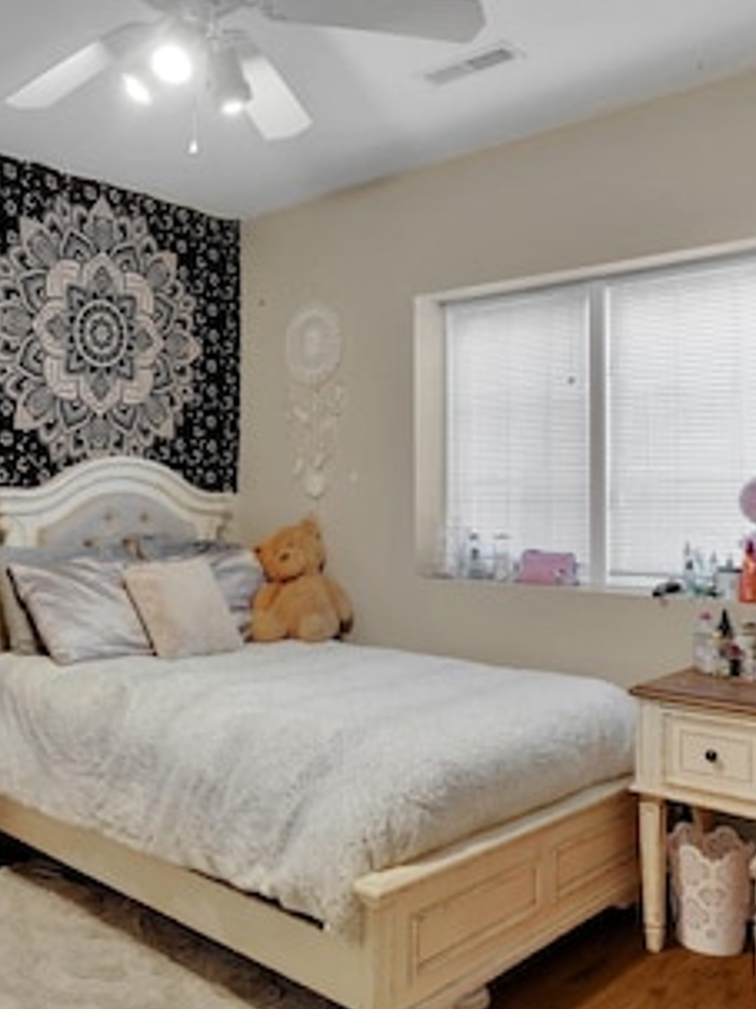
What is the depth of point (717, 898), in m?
2.729
